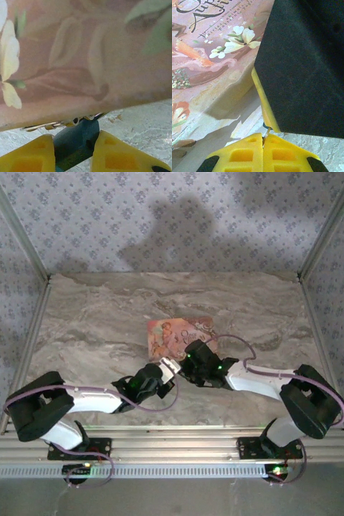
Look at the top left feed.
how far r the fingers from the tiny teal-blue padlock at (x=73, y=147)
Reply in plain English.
1.2 centimetres.

